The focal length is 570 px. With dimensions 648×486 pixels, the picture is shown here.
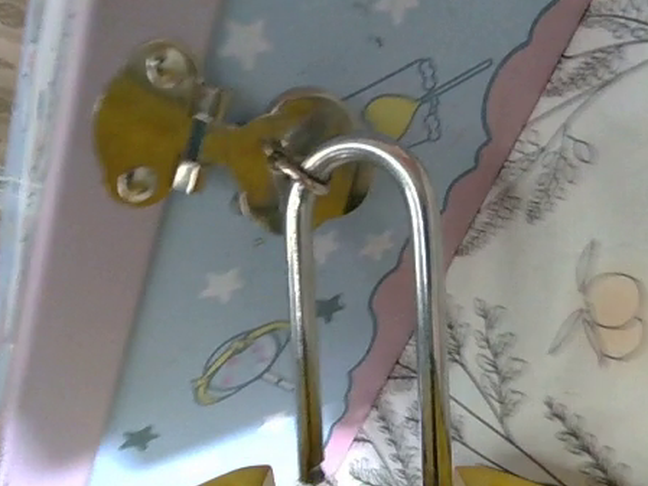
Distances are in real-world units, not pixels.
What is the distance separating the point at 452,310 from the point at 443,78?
4.6 centimetres

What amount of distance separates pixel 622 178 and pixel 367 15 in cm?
4.6

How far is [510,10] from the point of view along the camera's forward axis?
9.2 cm

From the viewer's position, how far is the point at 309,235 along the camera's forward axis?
3.41 inches

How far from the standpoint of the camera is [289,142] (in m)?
0.085

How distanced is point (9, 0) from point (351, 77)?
558mm

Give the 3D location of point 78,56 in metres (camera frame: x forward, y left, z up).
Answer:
(0.072, 0.030, 0.023)

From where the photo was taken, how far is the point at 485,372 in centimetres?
10.3

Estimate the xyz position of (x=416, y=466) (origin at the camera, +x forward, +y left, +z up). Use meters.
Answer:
(0.115, -0.019, -0.047)

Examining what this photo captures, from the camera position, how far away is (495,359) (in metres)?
0.102

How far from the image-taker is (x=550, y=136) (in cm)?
9.9

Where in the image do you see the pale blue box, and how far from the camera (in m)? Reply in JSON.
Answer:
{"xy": [325, 55], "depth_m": 0.083}

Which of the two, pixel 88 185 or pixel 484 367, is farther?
pixel 484 367

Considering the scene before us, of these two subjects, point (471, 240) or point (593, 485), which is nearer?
point (593, 485)

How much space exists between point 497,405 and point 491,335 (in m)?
0.013

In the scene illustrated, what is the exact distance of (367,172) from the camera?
92 millimetres

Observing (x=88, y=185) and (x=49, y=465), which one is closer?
(x=88, y=185)

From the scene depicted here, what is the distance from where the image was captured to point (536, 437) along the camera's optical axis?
91mm
